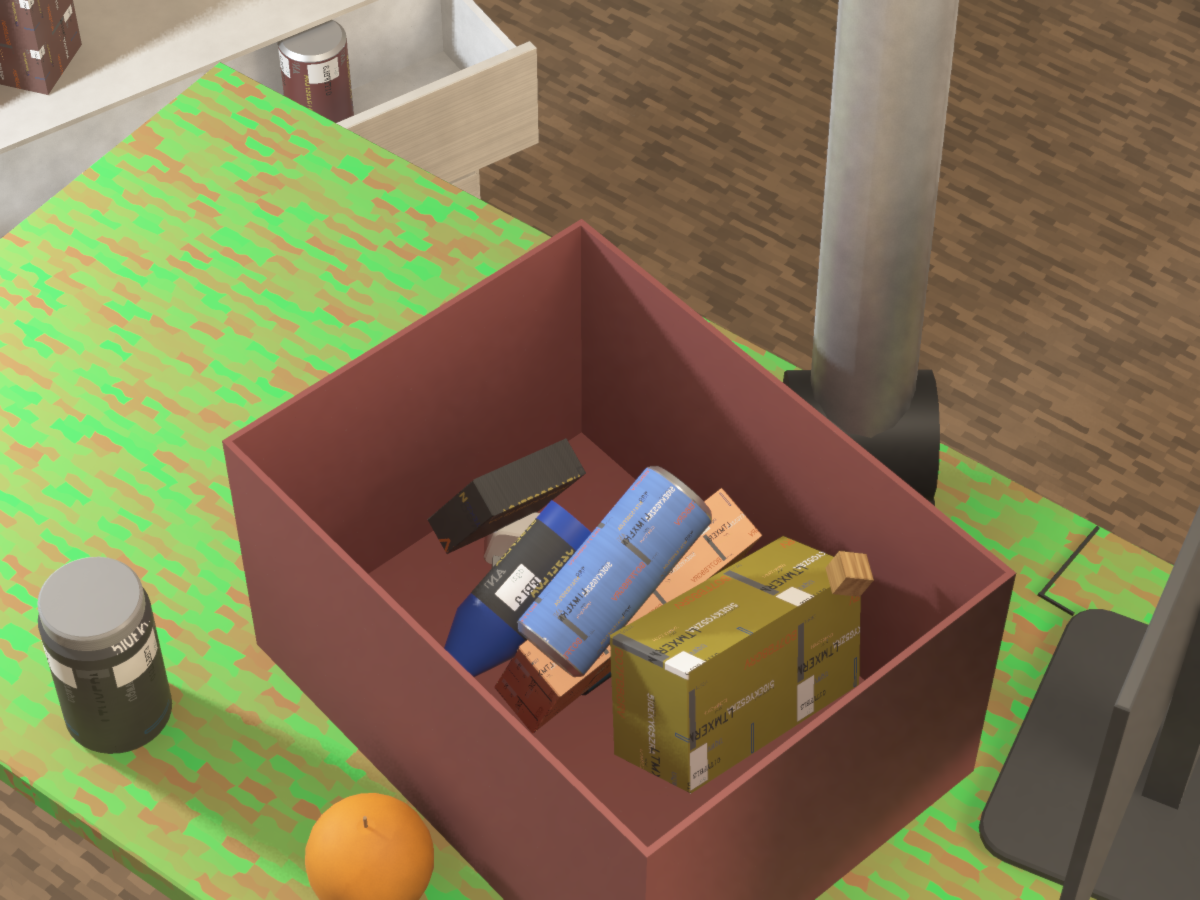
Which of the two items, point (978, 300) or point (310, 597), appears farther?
point (978, 300)

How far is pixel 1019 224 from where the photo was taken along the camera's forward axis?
3.20m

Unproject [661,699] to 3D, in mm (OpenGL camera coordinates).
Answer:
(37, -152, -1537)

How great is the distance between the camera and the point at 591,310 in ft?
5.80

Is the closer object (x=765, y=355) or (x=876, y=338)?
(x=876, y=338)

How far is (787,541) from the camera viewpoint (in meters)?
1.65

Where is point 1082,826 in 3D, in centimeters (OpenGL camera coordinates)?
(24.9, -19.4, -130.6)

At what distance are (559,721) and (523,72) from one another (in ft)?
2.92

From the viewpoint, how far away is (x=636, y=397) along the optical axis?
178.3cm

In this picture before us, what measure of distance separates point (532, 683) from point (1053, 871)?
14.13 inches

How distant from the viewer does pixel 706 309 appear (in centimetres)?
310.1

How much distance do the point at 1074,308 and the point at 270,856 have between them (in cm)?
171.5

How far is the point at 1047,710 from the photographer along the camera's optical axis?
171.5 centimetres

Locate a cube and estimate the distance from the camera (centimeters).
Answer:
(849, 574), 158.0 centimeters

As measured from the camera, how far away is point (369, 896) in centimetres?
157.1

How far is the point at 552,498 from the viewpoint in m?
1.75

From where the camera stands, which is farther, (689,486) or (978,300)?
(978,300)

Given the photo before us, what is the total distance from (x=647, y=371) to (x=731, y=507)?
5.70 inches
